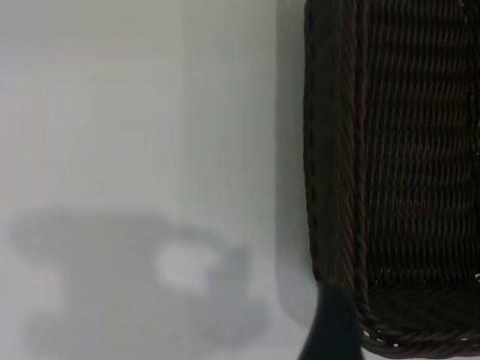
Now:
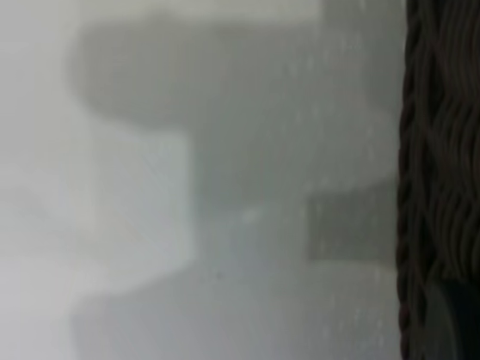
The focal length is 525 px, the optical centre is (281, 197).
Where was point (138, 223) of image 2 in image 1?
[228, 120]
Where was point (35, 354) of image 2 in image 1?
[172, 157]
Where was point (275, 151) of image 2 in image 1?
[288, 111]
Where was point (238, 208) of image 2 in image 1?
[268, 128]
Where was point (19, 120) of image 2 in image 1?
[198, 67]
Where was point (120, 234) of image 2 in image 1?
[220, 122]
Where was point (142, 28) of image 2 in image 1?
[252, 51]
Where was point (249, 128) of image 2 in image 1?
[280, 99]
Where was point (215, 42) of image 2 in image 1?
[276, 65]
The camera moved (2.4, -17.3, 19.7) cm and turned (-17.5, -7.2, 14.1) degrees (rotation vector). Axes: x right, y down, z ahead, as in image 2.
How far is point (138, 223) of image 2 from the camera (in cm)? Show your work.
Same point in image 1: (228, 120)
Lens distortion: small
Without the rotation = (228, 120) rotated by (17.5, 7.2, -14.1) degrees = (253, -46)
Parallax in y = -46 − 223 = -269 px
Pixels from centre = -46 − 197 = -243 px
Depth = (focal length × move down − pixels from centre × move ahead) ÷ parallax = (525 × (-17.3) − (-243) × 19.7) ÷ (-269) = (-9082.5 − (-4787.1)) ÷ (-269) = -4295.4 ÷ (-269) = 16.0 cm
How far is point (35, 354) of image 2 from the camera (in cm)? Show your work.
Same point in image 1: (172, 157)
Lens distortion: small
Without the rotation = (172, 157) rotated by (17.5, 7.2, -14.1) degrees = (207, 12)
Parallax in y = 12 − 354 = -342 px
Pixels from centre = 12 − 197 = -185 px
Depth = (focal length × move down − pixels from centre × move ahead) ÷ parallax = (525 × (-17.3) − (-185) × 19.7) ÷ (-342) = (-9082.5 − (-3644.5)) ÷ (-342) = -5438 ÷ (-342) = 15.9 cm
